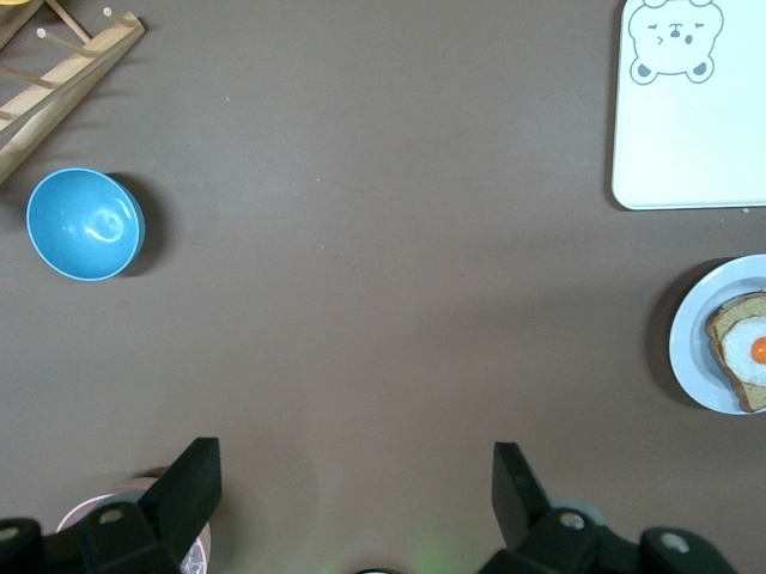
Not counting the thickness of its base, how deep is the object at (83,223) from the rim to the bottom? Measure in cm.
3.8 cm

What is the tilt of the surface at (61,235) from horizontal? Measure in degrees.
41 degrees

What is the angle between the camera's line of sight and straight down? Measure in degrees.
10 degrees

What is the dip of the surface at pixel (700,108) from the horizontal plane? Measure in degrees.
0 degrees

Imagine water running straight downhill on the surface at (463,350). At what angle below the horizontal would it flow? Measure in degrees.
0 degrees

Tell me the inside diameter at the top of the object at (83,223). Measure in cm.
12.2 cm

